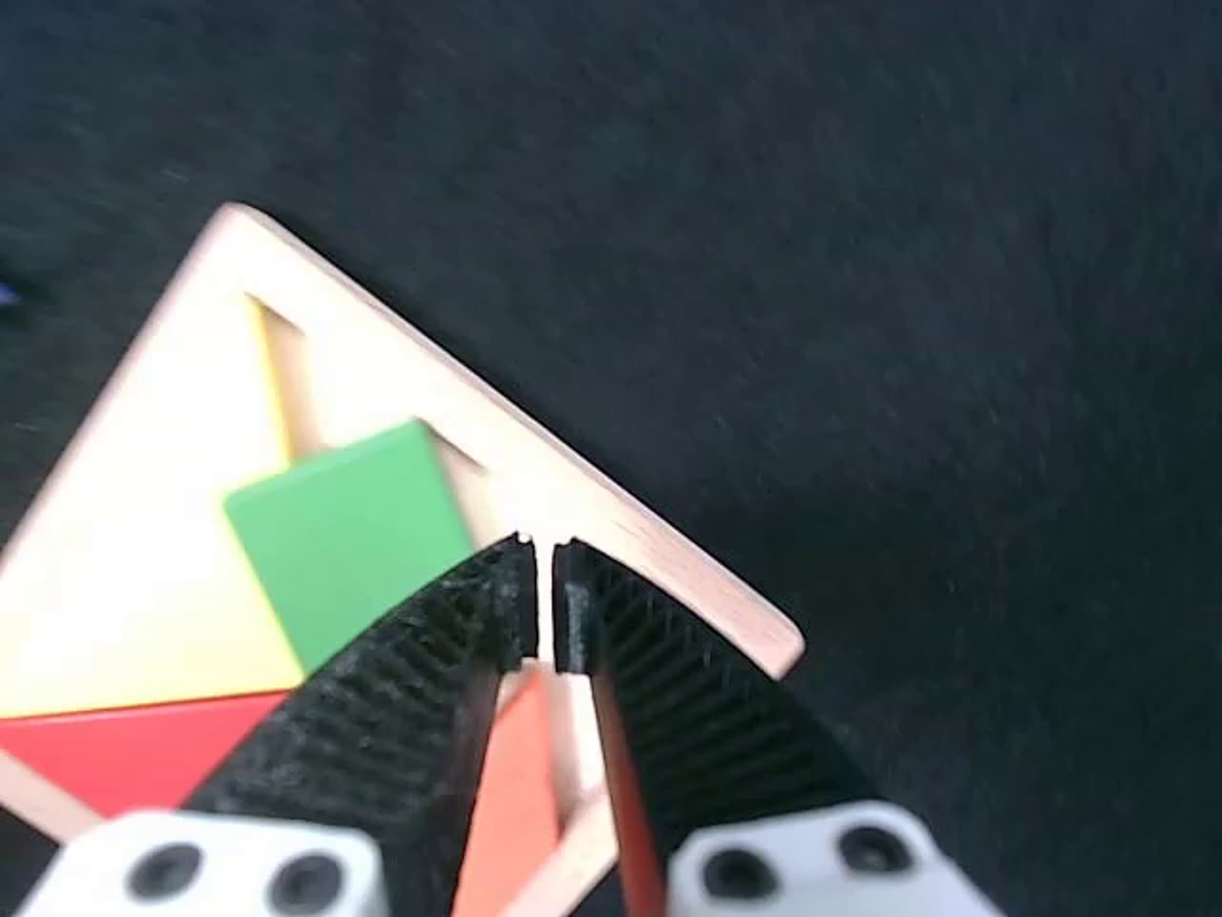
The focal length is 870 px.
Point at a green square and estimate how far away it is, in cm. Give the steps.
Position in the image: (354, 535)
Endpoints: (262, 587), (453, 495)
Apparent span = sqrt((453 - 262)^2 + (587 - 495)^2) = 212 px
Real span: about 3.8 cm
Distance = focal length * real span / apparent span = 870 * 3.8 / 212 = 15.6 cm
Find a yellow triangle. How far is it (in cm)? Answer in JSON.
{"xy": [115, 595], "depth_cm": 15.9}
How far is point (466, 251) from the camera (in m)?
0.149
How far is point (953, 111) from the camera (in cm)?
14.4
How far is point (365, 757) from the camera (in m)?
0.088
